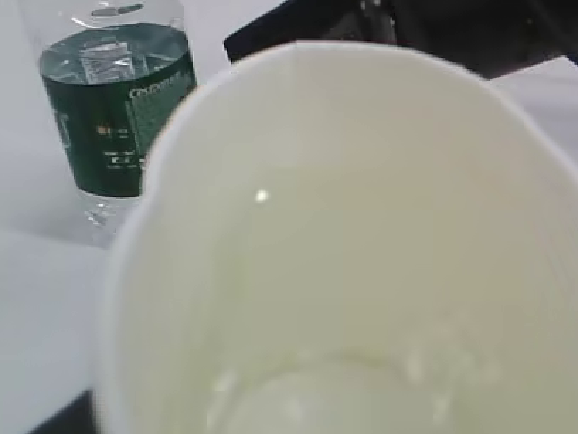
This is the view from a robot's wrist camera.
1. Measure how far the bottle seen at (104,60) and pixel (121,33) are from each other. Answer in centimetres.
1.2 centimetres
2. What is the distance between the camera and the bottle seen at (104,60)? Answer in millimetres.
250 millimetres
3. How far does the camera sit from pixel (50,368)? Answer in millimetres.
262 millimetres
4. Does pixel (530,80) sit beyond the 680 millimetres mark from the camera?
no
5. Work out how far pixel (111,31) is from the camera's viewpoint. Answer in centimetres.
24.4 centimetres
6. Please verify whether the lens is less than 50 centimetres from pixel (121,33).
yes
